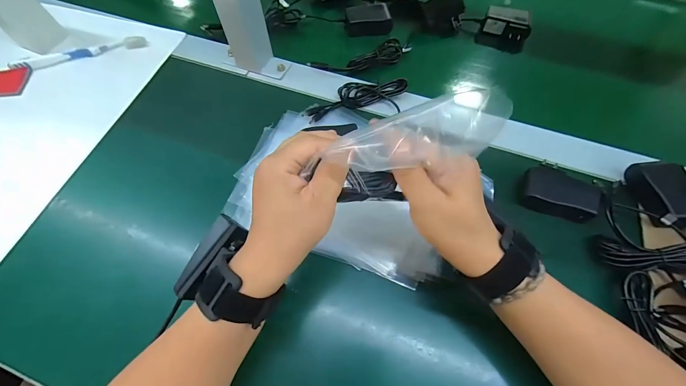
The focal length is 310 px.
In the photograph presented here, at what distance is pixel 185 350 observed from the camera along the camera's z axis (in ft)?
0.765

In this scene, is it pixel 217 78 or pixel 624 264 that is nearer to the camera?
pixel 624 264

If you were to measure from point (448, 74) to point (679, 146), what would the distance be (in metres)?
1.410

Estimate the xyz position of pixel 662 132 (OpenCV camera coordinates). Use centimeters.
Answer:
(136.3, -25.8, 131.7)

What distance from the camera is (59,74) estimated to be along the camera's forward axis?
21.07 inches

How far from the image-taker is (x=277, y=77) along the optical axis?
0.447 metres

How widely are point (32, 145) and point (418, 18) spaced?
718mm

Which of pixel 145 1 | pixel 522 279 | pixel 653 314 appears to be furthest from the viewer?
pixel 145 1

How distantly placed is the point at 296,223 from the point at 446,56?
463mm

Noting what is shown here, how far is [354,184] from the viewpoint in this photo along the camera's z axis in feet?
0.764

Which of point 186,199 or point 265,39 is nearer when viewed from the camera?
point 265,39

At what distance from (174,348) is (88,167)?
0.297 m

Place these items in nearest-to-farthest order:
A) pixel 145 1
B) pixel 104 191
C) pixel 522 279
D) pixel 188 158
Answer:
pixel 522 279
pixel 104 191
pixel 188 158
pixel 145 1

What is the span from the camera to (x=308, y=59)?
1.842 feet

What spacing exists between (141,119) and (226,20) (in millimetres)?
188

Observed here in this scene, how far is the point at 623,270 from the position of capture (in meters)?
0.311

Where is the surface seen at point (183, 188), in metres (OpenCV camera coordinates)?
(-0.260, -0.007, 0.504)

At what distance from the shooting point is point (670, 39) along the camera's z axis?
3.703 ft

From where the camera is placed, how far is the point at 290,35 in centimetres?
53.1

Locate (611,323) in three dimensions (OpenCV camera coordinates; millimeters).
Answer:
(200, 97, 230)

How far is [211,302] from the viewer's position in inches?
8.22

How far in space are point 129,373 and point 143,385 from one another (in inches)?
0.53

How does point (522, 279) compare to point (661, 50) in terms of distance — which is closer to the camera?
point (522, 279)
